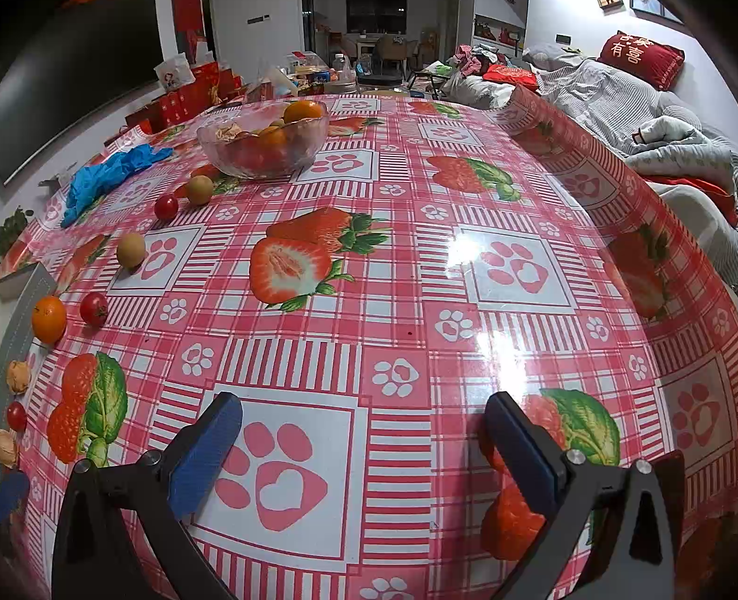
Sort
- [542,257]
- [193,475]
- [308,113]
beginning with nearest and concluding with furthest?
[193,475], [542,257], [308,113]

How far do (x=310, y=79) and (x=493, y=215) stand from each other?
40.16 inches

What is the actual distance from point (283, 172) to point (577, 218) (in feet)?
0.88

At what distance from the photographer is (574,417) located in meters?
0.10

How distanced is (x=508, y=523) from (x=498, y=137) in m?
0.42

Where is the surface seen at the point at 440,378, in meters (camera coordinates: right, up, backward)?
(0.031, -0.034, -0.120)

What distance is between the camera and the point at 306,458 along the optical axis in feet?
0.32

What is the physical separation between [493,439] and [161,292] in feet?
0.65

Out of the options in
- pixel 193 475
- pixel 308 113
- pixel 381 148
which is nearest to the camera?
pixel 193 475

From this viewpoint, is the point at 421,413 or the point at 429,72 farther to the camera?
the point at 429,72

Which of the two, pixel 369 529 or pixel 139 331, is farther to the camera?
pixel 139 331

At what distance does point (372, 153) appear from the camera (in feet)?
0.85

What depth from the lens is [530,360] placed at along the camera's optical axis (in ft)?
0.41

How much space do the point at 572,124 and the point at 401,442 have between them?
38.2cm

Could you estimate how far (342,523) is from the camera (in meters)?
0.08

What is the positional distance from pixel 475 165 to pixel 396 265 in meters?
0.17

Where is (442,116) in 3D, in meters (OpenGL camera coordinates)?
(0.114, 0.283, -0.369)

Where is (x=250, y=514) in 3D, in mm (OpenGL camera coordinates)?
(-45, -81, -80)

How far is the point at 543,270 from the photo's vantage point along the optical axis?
163 millimetres

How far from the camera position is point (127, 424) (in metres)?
0.10

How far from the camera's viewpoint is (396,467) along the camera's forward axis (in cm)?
9.6

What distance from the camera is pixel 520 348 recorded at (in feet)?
0.42

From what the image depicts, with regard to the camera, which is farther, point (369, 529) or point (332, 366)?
point (332, 366)
